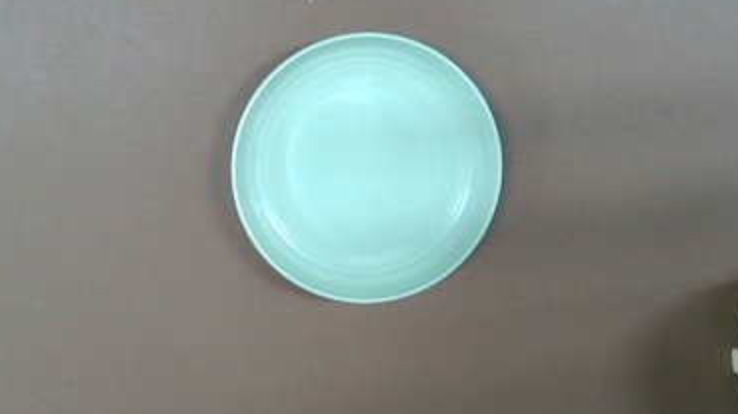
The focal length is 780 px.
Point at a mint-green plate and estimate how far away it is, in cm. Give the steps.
Location: (367, 159)
Edge pixels: (233, 169), (501, 169)
Apparent span = 501 - 233 = 268 px
True span ≈ 18.5 cm
Depth = focal length · true span / apparent span = 780 · 18.5 / 268 = 53.8 cm
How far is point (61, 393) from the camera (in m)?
0.577
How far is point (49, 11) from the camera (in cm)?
53.5
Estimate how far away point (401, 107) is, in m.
0.546
